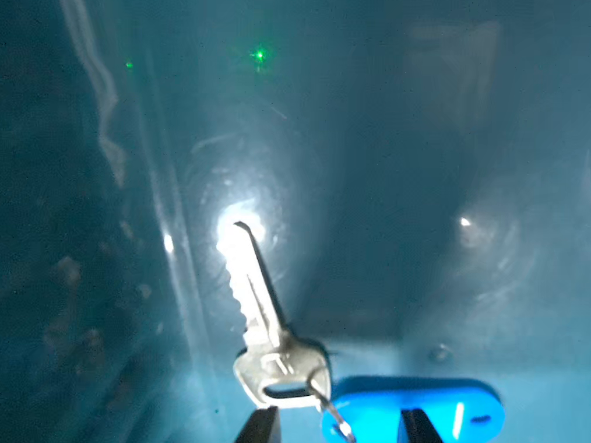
[request] How far off are the gripper fingertips from the blue-tagged key at (461, 405), in millimeters?
[reply] 30 millimetres
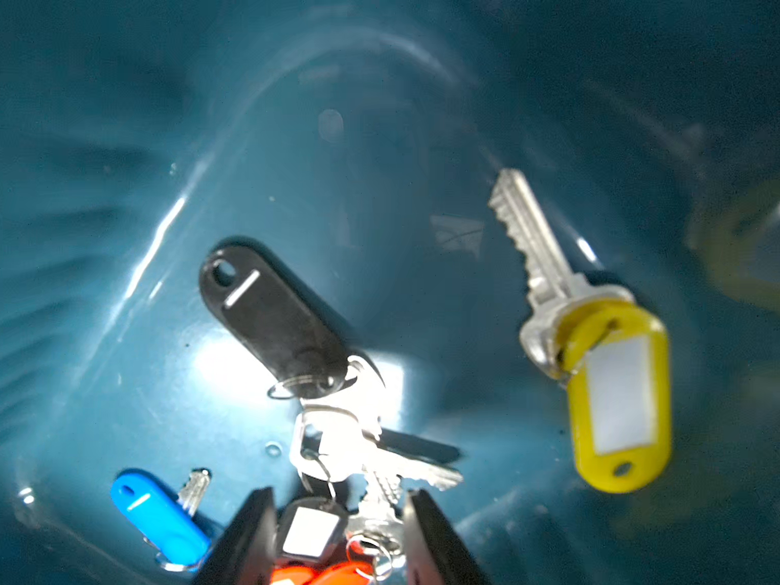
[request] How far off are the gripper fingertips from the yellow-tagged key at (617, 346), in millimeters?
[reply] 77 millimetres
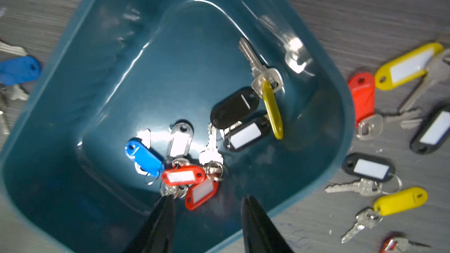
[request] How far off are the gripper fingertips from the yellow-tagged key at (409, 198), in millimeters?
[reply] 217 millimetres
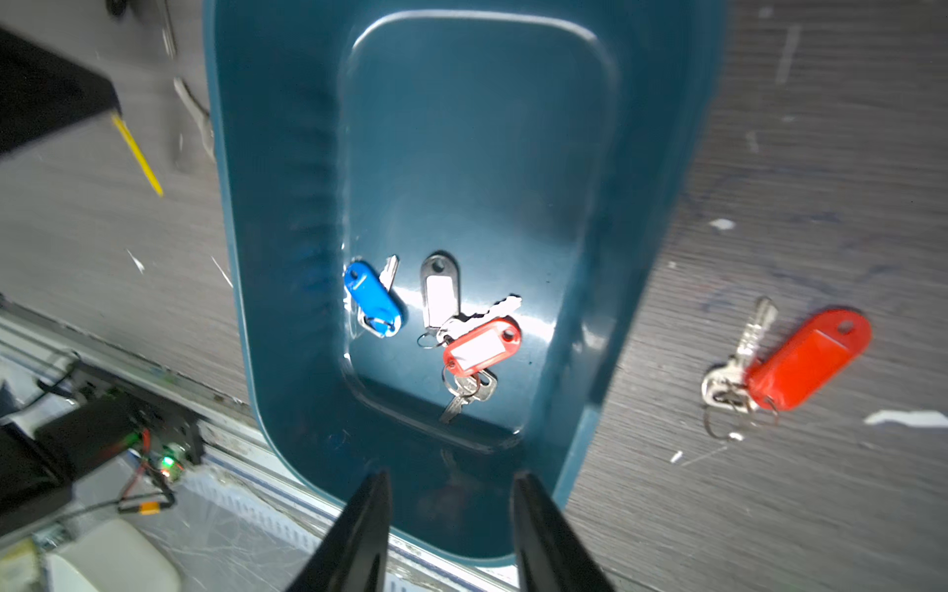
[request] How far off are the gripper fingertips from the blue-tagged key at (380, 315), in millimeters?
[reply] 127 millimetres
